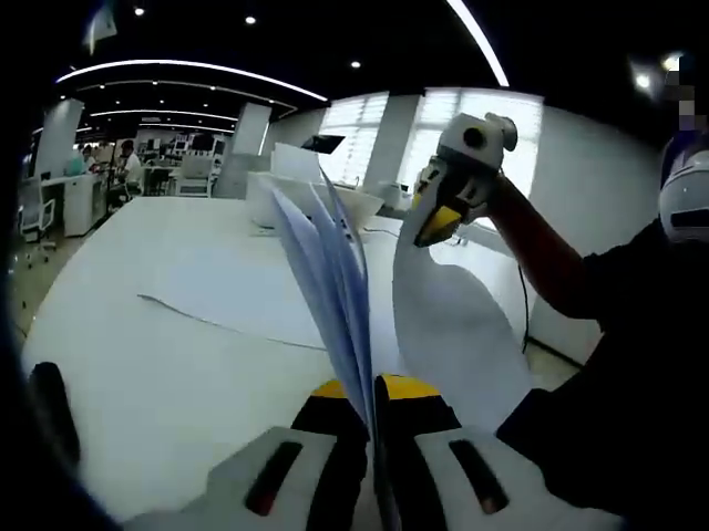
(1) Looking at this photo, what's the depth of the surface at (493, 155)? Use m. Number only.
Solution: 0.202
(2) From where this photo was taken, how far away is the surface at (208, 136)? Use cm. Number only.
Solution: 430.2
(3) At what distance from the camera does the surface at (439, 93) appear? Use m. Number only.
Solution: 2.523
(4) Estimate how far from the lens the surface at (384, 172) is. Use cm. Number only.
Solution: 320.0
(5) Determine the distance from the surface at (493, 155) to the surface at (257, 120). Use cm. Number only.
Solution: 612.3
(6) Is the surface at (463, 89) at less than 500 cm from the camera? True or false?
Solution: true
